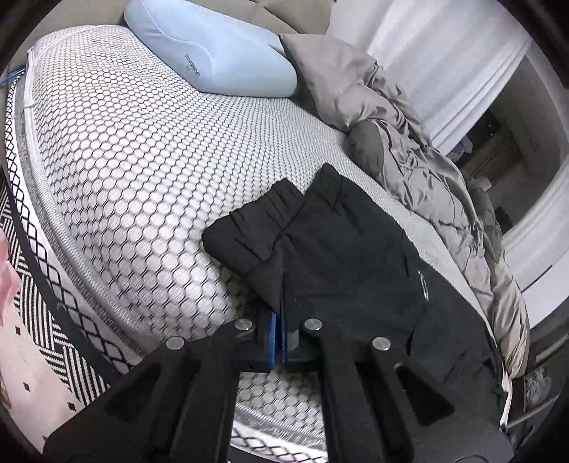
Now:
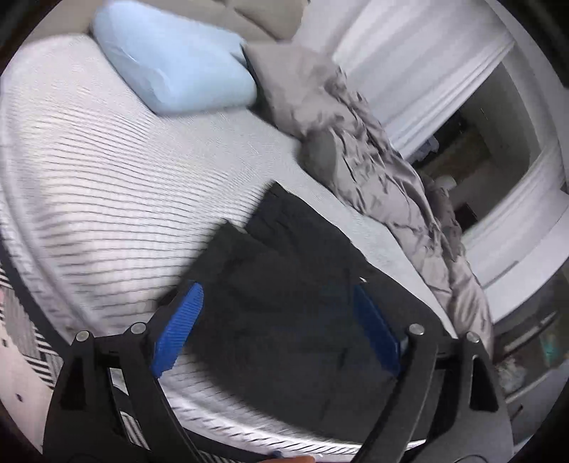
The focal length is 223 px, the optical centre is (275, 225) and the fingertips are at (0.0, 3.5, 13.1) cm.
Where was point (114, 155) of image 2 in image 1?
[155, 115]
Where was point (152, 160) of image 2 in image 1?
[199, 131]
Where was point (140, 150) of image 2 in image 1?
[184, 120]
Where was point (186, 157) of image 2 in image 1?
[234, 132]
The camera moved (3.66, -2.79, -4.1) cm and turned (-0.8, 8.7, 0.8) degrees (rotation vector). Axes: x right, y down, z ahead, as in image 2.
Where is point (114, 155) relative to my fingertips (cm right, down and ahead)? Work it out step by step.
Same point in image 1: (155, 115)
Lens distortion: large, but it mostly cancels out here
With the camera's turn undone = (155, 115) rotated by (0.8, -8.7, -0.8) degrees = (104, 102)
Parallax in y = 102 - 155 = -53 px
Pixels from centre = 102 - 225 = -123 px
Depth = (focal length * move down - pixels from centre * move ahead) / parallax = (223 * (-2.79) - (-123) * (-4.1)) / (-53) = (-622.17 - 504.3) / (-53) = -1126.47 / (-53) = 21.3 cm
Right of the camera: about -19.9 cm
Down from the camera: about -8.6 cm
Offset = (right, down, depth) - fingertips = (-19.9, -8.6, 21.3) - (0.0, 3.5, 13.1) = (-19.9, -12.1, 8.2) cm
Between the fingers? no
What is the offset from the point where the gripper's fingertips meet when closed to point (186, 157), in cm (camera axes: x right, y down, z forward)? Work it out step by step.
Same point in image 1: (234, 132)
Lens distortion: small
With the camera's turn undone = (234, 132) rotated by (0.8, -8.7, -0.8) degrees = (196, 125)
Parallax in y = 125 - 157 = -32 px
Pixels from centre = 125 - 225 = -100 px
Depth = (focal length * move down - pixels from centre * move ahead) / parallax = (223 * (-2.79) - (-100) * (-4.1)) / (-32) = (-622.17 - 410) / (-32) = -1032.17 / (-32) = 32.3 cm
Right of the camera: about -14.0 cm
Down from the camera: about -10.7 cm
Offset = (right, down, depth) - fingertips = (-14.0, -10.7, 32.3) - (0.0, 3.5, 13.1) = (-14.0, -14.2, 19.2) cm
Between the fingers? no
